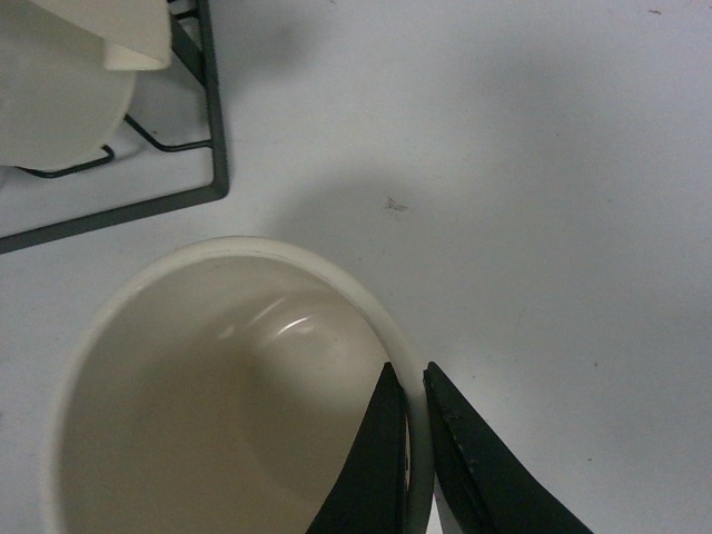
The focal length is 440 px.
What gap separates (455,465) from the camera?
75 millimetres

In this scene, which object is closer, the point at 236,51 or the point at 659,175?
the point at 659,175

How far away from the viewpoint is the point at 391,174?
204mm

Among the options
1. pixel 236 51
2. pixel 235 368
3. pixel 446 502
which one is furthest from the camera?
pixel 236 51

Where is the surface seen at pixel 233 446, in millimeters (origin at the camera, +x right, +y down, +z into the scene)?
(-43, 60, 153)

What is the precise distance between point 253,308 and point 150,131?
0.131 metres

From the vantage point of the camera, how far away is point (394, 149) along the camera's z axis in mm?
206

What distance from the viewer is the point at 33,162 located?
0.484ft

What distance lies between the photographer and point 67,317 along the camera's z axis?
21.4 centimetres

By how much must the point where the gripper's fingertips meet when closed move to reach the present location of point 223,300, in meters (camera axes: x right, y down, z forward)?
(-0.049, -0.014, 0.035)

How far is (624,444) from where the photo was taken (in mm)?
165

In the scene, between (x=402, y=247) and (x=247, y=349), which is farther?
(x=402, y=247)

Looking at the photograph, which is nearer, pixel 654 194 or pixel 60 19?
pixel 60 19

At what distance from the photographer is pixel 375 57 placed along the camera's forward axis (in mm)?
220

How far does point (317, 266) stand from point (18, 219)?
21.5 cm

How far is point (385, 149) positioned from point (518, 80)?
0.230 feet

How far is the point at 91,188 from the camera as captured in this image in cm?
22.2

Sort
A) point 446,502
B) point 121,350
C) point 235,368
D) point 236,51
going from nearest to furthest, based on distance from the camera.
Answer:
point 446,502, point 121,350, point 235,368, point 236,51

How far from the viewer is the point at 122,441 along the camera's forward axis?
11.7 cm

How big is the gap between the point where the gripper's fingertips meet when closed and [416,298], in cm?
9.1

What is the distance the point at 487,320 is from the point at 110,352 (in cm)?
13.7

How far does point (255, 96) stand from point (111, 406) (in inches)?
6.58

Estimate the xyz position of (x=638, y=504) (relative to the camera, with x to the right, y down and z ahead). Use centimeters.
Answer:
(10.3, 8.5, 16.0)

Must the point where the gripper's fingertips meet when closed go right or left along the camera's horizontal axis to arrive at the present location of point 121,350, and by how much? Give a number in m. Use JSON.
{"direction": "left", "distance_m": 0.068}

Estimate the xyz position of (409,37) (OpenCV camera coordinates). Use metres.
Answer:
(0.027, -0.117, 0.220)

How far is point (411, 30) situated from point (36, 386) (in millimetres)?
251

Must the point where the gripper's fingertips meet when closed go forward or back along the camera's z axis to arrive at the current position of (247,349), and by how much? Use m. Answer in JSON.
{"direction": "forward", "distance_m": 0.058}
